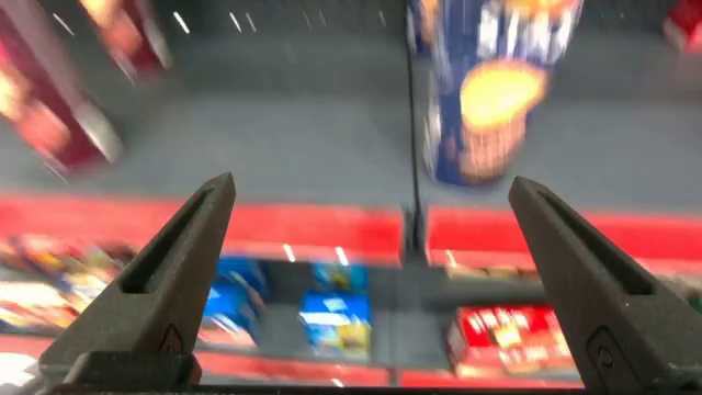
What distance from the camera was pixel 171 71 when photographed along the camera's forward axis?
18.22 inches

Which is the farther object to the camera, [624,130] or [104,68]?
[104,68]

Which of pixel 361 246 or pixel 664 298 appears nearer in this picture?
pixel 664 298

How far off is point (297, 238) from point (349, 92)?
18.5 cm

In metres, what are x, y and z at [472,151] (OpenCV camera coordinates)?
(0.090, -0.035, 0.263)

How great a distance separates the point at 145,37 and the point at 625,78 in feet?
1.848

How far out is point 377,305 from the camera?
77.5cm

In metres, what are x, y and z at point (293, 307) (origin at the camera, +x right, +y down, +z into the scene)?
(-0.123, 0.236, 0.780)

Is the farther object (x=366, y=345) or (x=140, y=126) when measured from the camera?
(x=366, y=345)

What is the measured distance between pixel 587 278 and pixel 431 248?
0.225 meters

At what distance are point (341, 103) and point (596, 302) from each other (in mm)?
343

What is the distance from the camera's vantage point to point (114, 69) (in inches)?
18.88

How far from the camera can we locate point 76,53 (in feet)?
1.697

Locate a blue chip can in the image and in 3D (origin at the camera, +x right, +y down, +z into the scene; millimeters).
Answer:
[494,99], at (93, -65, 230)

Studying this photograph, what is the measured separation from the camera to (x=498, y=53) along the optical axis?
208mm

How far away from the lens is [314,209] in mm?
305

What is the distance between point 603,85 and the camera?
0.388 metres

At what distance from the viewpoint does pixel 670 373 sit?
63mm
